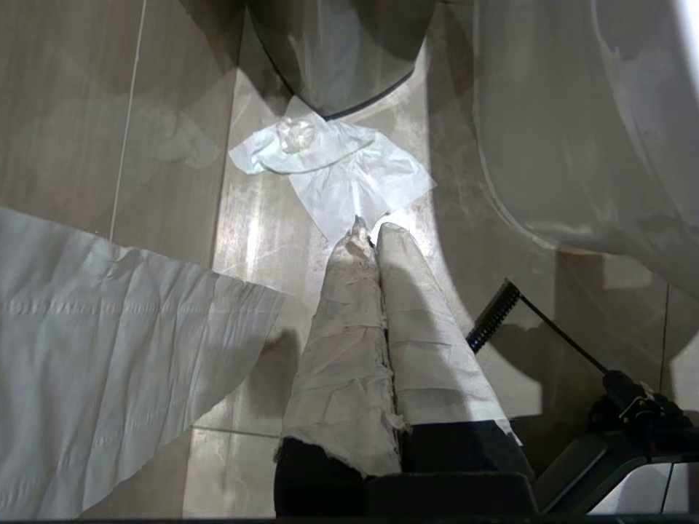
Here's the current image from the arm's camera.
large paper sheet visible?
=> yes
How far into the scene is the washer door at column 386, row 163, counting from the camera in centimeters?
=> I can't spot any washer door.
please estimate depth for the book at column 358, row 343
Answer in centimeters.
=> I can't answer that: there isn't a book in the photo.
